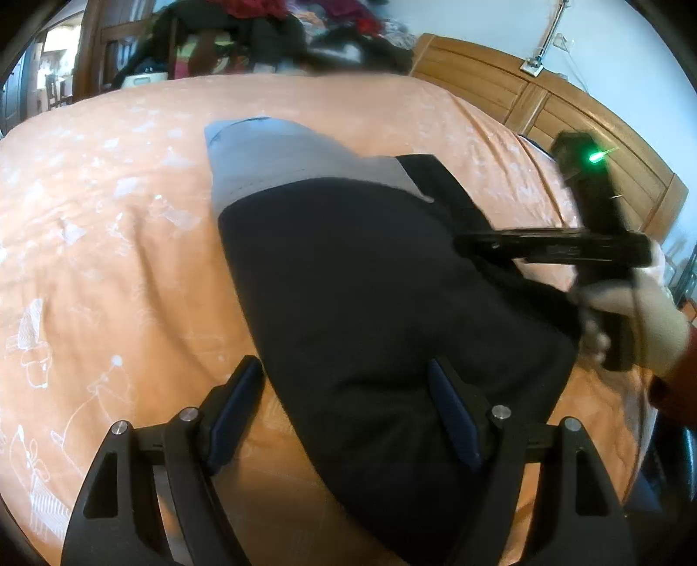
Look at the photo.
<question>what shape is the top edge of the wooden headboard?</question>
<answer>It looks curved in this view, sloping down to the right.</answer>
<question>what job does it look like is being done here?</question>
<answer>It looks like a piece of dark cloth is being handled on a bed, probably to fold or straighten it.</answer>
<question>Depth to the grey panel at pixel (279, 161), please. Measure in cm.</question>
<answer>The depth is 18.4 cm.</answer>
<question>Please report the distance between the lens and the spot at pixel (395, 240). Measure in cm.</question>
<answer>The depth is 15.5 cm.</answer>
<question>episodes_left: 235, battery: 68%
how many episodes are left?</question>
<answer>There are 235 episodes left.</answer>
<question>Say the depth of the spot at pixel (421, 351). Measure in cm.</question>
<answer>The camera is 11.7 cm from the spot at pixel (421, 351).</answer>
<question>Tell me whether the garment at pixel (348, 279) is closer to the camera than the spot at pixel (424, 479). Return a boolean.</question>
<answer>false</answer>
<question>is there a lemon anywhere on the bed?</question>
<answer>No, there's no lemon in view.</answer>
